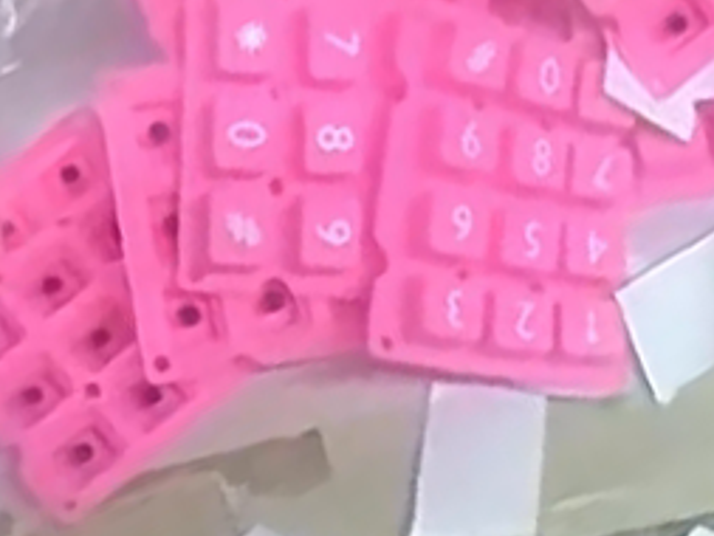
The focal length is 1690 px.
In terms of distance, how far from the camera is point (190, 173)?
0.900 feet

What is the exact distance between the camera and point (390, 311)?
0.272 meters

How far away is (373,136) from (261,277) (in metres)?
0.030

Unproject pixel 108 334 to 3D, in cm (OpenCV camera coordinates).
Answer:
(-4.3, 1.2, 29.5)

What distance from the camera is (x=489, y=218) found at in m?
0.277

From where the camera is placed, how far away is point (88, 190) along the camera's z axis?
30.4cm

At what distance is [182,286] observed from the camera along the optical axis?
0.909 ft

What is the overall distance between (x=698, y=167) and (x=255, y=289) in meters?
0.082

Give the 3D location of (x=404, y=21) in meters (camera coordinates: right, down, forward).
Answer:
(0.008, -0.040, 0.278)

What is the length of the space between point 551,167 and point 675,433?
0.164ft

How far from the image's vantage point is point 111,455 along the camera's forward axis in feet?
0.936

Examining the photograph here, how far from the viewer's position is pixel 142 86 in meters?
0.277

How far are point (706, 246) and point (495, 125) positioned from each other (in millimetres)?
46

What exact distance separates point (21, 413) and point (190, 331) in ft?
0.111

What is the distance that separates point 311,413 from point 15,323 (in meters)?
0.053

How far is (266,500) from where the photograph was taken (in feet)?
0.944

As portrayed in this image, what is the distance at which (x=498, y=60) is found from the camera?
279 mm

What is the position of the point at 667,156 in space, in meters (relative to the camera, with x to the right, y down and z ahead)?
(0.055, -0.020, 0.297)
